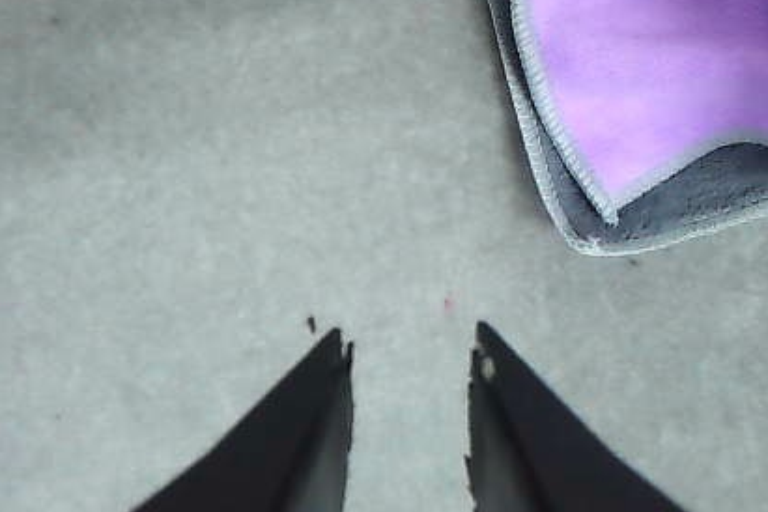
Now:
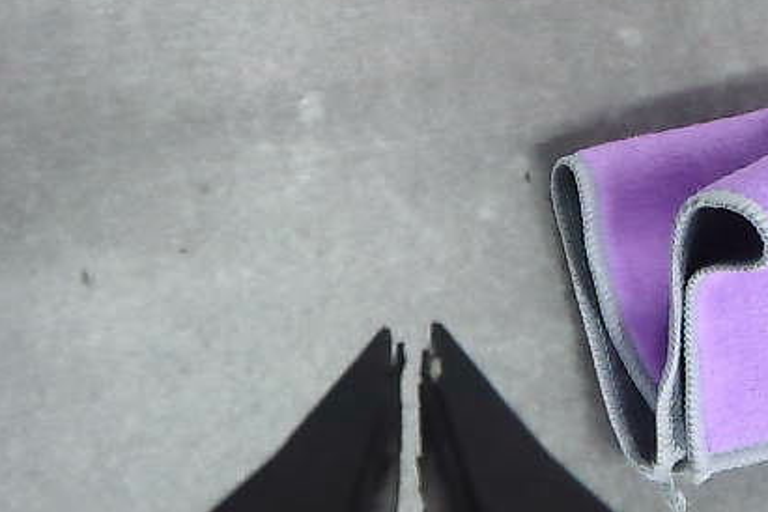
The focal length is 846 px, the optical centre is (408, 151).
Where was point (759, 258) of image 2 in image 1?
moved
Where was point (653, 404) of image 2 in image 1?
[583, 188]
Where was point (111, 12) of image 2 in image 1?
out of view
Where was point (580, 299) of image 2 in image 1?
[510, 81]
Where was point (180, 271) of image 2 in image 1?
[53, 45]
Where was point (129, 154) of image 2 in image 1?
out of view
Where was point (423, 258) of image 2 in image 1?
[336, 35]
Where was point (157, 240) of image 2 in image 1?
[23, 8]
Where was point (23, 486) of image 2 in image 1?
out of view
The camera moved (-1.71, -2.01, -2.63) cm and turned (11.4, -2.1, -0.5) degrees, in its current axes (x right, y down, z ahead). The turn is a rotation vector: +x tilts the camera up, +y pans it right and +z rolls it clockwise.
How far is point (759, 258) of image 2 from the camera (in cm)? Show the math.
Same point in image 1: it moved, so can't triangulate
Estimated depth ≈ 25.3 cm
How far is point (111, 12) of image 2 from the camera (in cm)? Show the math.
Same point in image 1: out of view, so can't triangulate
Estimated depth ≈ 26.9 cm
